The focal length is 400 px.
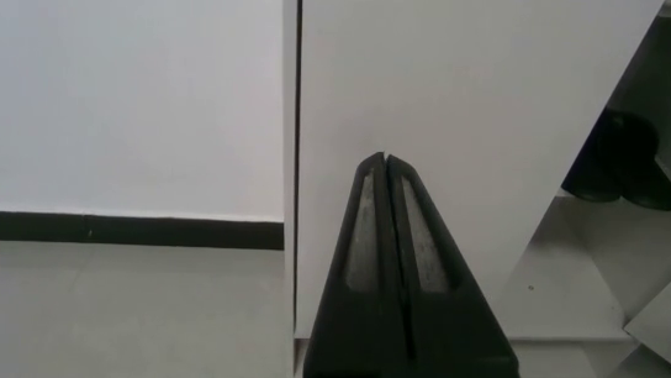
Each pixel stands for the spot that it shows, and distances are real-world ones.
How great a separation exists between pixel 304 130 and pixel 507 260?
300mm

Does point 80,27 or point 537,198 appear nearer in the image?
point 537,198

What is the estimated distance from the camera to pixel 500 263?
480 mm

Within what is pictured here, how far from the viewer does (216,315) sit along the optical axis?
76.7 cm

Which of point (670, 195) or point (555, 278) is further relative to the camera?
point (555, 278)

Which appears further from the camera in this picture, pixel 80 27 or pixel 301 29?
pixel 80 27

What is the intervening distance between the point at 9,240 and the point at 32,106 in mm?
339

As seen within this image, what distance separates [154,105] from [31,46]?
0.185 meters

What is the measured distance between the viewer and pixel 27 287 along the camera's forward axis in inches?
30.95

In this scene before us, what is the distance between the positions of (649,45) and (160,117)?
2.660ft

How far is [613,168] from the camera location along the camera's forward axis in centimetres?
52.0

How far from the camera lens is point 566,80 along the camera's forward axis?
0.328 metres

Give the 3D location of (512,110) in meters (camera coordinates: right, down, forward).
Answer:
(0.155, -0.069, 0.345)

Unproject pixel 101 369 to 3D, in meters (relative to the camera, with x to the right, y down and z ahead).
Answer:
(-0.391, 0.303, 0.688)

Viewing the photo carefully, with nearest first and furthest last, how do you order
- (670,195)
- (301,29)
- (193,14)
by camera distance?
(301,29)
(670,195)
(193,14)

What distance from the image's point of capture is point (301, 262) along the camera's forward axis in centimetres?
45.3

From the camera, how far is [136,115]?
69.4 centimetres

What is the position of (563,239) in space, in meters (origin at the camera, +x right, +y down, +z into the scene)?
(0.444, 0.098, 0.765)

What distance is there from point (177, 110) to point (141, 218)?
266 mm

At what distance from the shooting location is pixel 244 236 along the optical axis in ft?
2.803

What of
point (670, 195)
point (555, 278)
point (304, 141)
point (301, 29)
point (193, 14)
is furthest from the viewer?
point (555, 278)

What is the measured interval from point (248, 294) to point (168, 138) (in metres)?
0.331

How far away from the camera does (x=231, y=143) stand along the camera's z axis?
728 mm
